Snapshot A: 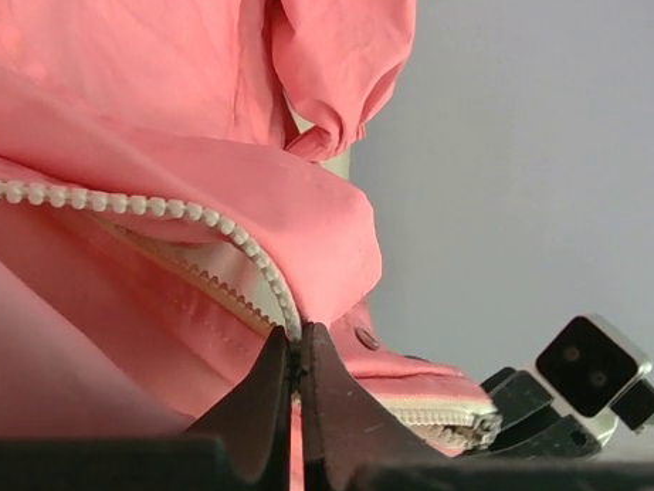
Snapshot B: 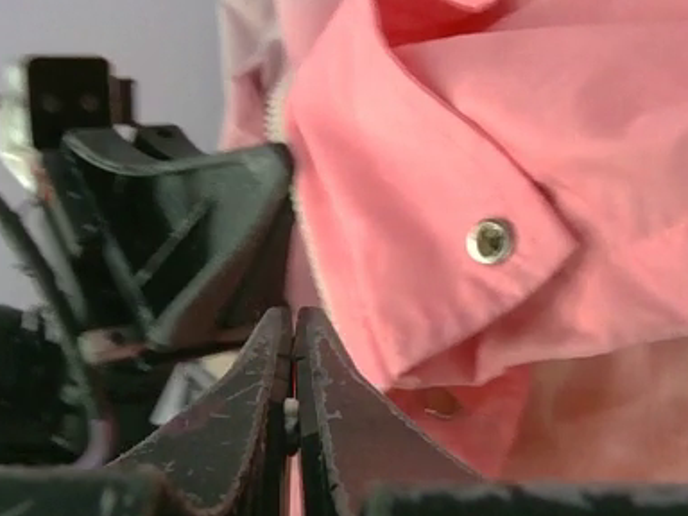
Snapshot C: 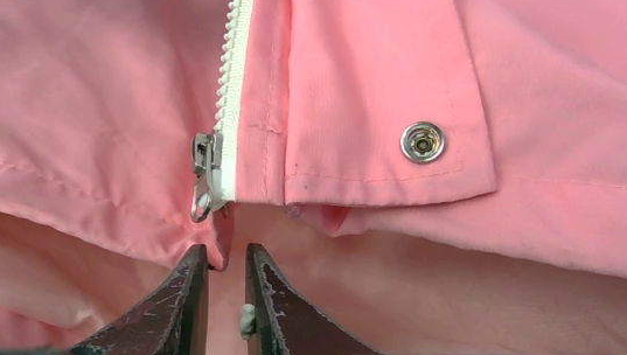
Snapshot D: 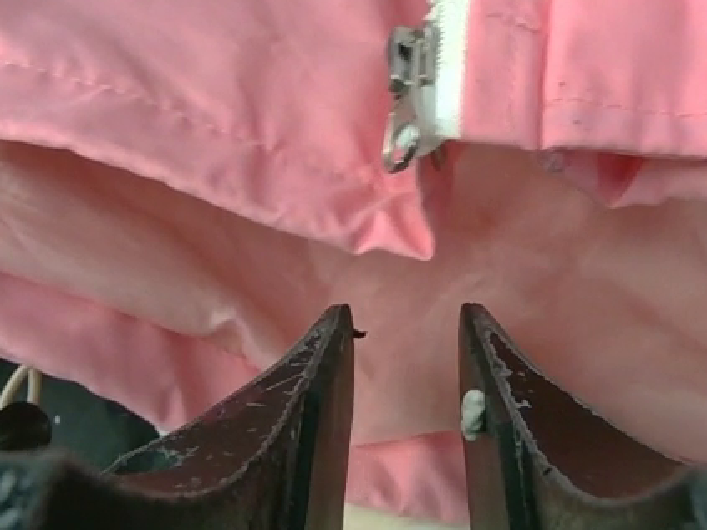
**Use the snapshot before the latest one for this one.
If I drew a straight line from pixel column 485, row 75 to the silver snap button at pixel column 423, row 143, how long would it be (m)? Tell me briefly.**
0.024 m

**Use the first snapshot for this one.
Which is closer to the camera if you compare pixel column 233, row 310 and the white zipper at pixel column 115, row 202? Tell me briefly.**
Closer: the white zipper at pixel column 115, row 202

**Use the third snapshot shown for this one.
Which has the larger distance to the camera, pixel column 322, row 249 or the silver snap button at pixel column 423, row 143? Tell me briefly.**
My answer is pixel column 322, row 249.

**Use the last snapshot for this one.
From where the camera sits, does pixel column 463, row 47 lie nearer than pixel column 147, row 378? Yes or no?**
yes

